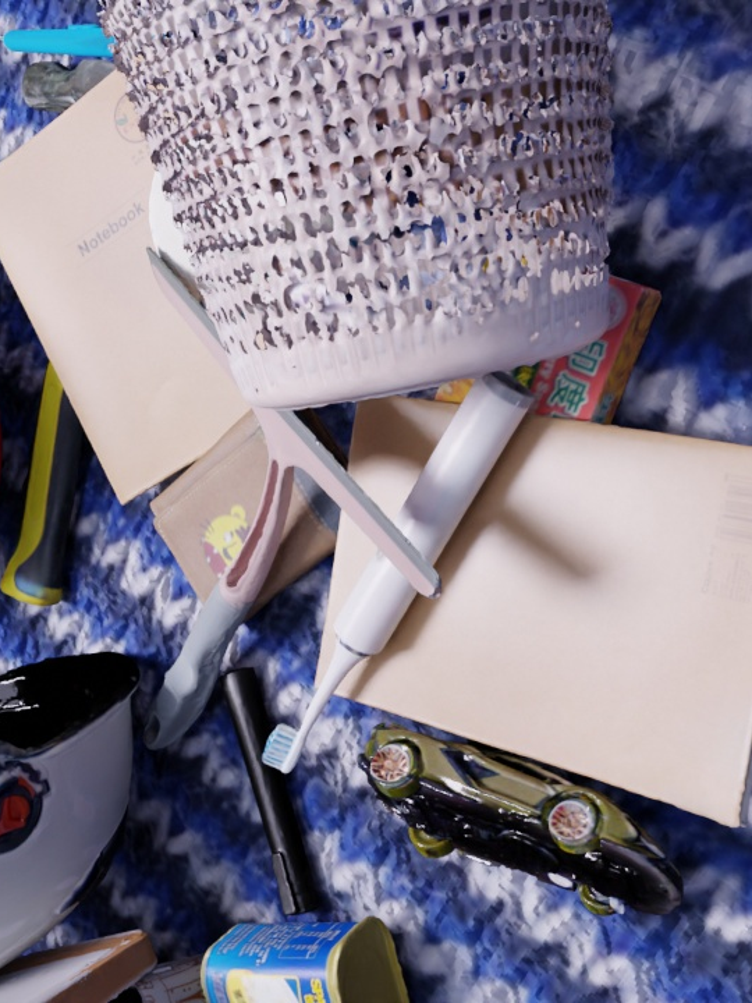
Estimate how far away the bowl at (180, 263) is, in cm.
63.3
